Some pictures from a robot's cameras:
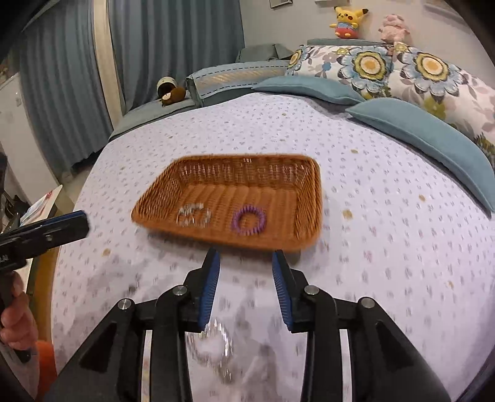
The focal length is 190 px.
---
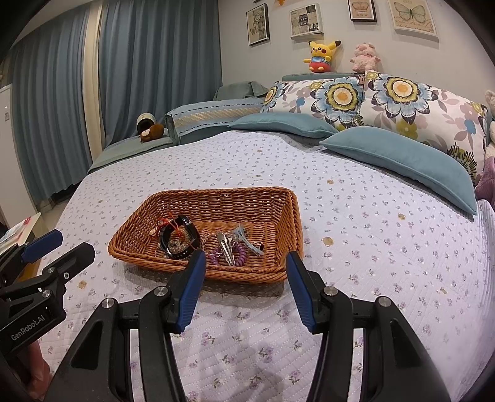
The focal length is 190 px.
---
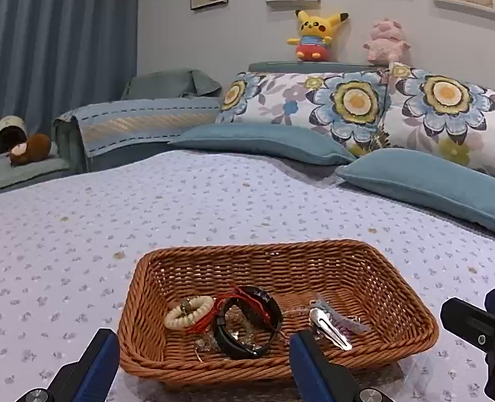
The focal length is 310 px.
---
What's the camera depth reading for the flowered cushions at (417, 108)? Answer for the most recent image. 87.8cm
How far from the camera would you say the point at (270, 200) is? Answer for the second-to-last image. 34.0cm
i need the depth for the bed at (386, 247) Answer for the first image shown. 22.8cm
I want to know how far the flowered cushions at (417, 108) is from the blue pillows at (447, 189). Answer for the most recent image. 34.9cm
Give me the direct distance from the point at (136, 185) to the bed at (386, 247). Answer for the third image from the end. 55.3cm
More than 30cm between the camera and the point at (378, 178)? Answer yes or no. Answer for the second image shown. yes
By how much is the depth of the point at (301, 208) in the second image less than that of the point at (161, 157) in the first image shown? 13.8cm
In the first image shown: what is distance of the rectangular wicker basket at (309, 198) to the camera 25.5cm
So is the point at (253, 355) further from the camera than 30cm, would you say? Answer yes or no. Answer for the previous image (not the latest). no
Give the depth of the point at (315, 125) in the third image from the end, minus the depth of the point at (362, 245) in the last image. 20.1cm
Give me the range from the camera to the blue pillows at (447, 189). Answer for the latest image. 66.0cm
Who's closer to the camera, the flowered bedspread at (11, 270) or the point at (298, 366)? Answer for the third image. the point at (298, 366)
